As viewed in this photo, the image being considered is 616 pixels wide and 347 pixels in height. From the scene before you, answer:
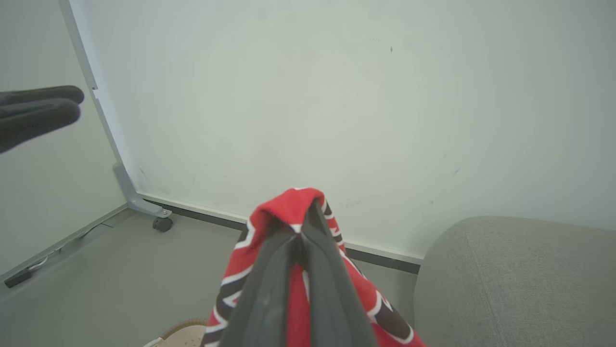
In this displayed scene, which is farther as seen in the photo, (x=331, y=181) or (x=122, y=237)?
(x=122, y=237)

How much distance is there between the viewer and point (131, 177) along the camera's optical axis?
88.9 centimetres

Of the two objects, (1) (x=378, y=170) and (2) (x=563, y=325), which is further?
(1) (x=378, y=170)

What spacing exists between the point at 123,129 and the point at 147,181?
21.3cm

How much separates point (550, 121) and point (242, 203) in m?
0.808

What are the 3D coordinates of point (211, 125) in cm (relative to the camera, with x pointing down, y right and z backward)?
(-19.7, -29.3, -69.3)

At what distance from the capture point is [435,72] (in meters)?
0.450

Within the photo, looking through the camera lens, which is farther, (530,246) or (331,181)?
(331,181)

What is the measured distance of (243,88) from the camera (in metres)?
0.603

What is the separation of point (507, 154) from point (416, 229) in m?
0.265

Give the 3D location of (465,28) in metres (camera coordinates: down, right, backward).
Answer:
(-0.291, 0.279, -0.403)

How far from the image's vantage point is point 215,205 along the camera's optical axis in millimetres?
856

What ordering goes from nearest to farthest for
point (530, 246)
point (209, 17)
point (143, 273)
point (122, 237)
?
point (530, 246), point (209, 17), point (143, 273), point (122, 237)

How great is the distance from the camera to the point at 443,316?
1.141 ft

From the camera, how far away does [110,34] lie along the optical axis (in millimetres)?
654

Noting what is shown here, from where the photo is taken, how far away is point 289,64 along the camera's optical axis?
537mm

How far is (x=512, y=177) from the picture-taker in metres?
0.489

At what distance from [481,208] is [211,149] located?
76.3cm

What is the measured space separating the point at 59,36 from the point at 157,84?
292 mm

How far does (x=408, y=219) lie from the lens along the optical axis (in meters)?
0.618

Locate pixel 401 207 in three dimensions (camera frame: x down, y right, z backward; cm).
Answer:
(4.3, 24.0, -61.0)

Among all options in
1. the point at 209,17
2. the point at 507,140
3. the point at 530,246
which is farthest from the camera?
the point at 209,17

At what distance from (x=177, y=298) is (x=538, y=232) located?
0.822 meters
